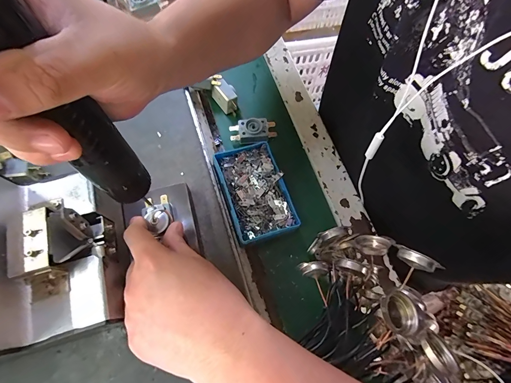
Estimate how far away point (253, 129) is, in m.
0.374
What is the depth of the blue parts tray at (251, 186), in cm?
35.0
